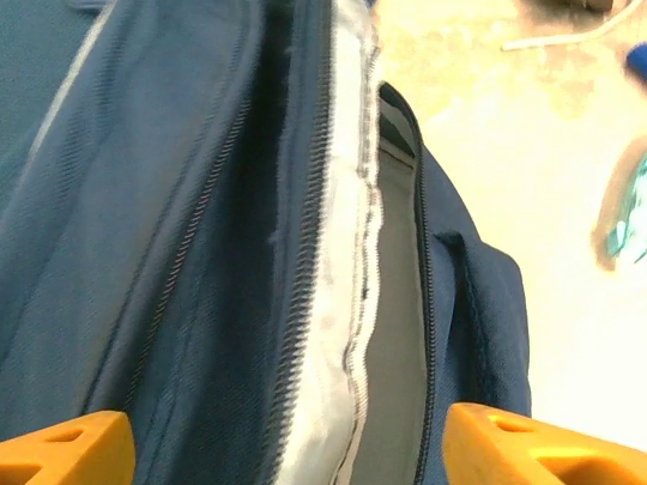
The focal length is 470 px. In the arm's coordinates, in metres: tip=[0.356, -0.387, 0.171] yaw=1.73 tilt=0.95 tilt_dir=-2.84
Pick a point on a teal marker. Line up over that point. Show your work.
Teal marker: at (635, 206)
Going straight down, the gripper lands at: (349, 475)
Gap right in the image ~ 0.156 m
Gap up in the image ~ 0.125 m
Image right, in the arm's axes = (cos(yaw), sin(yaw)) = (cos(1.73), sin(1.73)) = (-0.159, 0.987)
Image up, in the arm's axes = (-sin(yaw), cos(yaw)) = (-0.987, -0.159)
Move = gap right * image right + gap up * image up = 0.156 * (-0.159, 0.987) + 0.125 * (-0.987, -0.159) = (-0.148, 0.134) m
Goal = tip + move = (0.356, -0.387) + (-0.148, 0.134) = (0.208, -0.253) m
Distance to move = sqrt((-0.148)**2 + 0.134**2) = 0.200 m
Lined up to begin with (within 0.02 m)? 0.200 >= 0.02, so no
